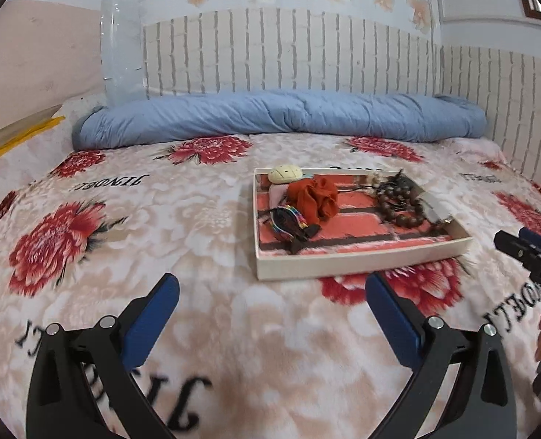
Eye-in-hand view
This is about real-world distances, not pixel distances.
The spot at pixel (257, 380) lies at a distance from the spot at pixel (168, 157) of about 60.9 cm.
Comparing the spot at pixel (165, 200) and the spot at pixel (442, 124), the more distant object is the spot at pixel (442, 124).
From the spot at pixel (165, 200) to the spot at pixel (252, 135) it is 47.2 cm.
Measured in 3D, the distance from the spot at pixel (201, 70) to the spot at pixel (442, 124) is 120.1 cm.
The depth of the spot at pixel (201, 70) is 95.7 cm.
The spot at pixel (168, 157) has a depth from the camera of 59.3 cm.
